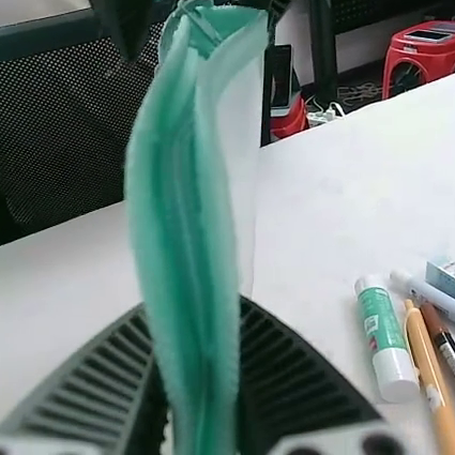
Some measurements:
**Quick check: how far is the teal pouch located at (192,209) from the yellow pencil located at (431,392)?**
0.206 m.

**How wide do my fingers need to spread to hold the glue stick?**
0.020 m.

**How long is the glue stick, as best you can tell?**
0.079 m.

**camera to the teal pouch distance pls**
0.102 m.

